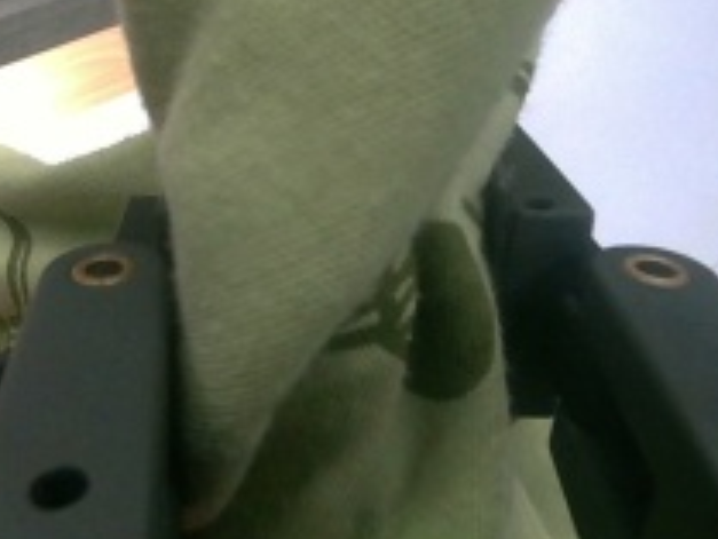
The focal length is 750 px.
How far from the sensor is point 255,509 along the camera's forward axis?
86 mm

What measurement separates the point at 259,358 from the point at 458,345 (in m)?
0.025

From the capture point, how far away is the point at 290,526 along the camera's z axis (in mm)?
86

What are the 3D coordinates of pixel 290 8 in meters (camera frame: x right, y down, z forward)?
(-0.006, -0.023, 0.065)

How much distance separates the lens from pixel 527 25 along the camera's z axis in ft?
0.230

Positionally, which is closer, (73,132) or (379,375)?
(379,375)

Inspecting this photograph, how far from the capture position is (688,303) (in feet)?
0.257

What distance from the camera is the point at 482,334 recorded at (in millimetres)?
85

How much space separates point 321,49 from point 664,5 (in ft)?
1.972

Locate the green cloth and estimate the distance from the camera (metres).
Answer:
(352, 163), 0.069 metres

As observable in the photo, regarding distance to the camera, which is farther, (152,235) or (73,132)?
(73,132)

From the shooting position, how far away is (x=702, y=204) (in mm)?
437

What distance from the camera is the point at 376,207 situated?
71 millimetres

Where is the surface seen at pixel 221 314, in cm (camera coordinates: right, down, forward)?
(-1.3, 0.4, 7.1)

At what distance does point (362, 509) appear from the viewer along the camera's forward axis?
0.282 ft

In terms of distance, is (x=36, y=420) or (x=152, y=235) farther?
(x=152, y=235)
